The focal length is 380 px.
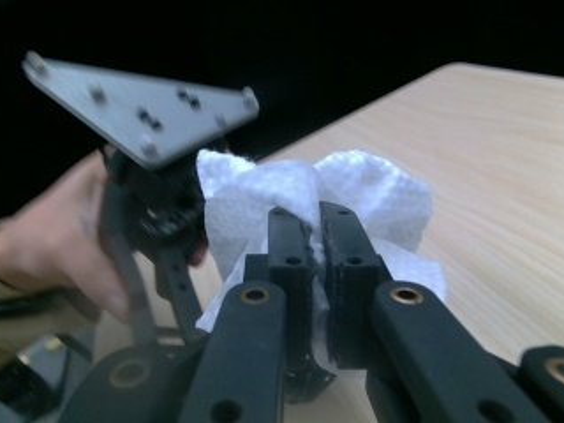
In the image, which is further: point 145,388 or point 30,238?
point 30,238

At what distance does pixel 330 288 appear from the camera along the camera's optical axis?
81 millimetres

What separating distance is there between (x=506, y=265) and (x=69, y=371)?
4.947ft

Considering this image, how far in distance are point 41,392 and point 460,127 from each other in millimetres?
1542

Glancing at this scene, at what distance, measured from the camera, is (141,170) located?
156mm

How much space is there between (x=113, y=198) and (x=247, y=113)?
80 millimetres

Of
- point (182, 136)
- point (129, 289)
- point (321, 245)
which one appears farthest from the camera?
point (129, 289)

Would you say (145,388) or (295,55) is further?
(295,55)

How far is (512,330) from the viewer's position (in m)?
0.24

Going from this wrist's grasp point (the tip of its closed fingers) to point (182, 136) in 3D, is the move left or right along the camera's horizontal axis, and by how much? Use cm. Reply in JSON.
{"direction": "left", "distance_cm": 4.5}

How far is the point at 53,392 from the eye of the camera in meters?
1.29

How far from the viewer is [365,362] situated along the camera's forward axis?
7.7 cm

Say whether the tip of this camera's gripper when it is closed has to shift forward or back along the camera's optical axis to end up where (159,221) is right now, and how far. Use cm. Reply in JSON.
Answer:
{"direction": "forward", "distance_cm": 7.1}

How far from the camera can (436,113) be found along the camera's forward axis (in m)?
0.49

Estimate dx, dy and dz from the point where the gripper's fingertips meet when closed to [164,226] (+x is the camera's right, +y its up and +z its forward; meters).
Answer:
(-0.063, -0.001, 0.070)

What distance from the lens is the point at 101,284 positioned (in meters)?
0.18

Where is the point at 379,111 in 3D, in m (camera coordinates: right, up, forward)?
(0.141, 0.144, 0.556)

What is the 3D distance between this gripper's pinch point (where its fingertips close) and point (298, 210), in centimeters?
1.8

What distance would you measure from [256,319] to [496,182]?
1.166 feet

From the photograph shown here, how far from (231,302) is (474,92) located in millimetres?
532

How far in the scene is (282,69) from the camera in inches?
30.30

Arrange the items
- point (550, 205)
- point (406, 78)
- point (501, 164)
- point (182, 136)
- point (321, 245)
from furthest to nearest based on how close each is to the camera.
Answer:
point (406, 78) → point (501, 164) → point (550, 205) → point (182, 136) → point (321, 245)

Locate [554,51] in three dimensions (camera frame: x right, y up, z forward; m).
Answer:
(0.609, 0.358, 0.860)

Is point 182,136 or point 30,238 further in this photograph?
point 30,238

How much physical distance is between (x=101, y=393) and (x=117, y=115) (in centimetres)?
11.3

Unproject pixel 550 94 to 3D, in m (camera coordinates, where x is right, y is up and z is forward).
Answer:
(0.303, 0.132, 0.433)

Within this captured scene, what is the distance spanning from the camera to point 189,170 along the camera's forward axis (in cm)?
16.1
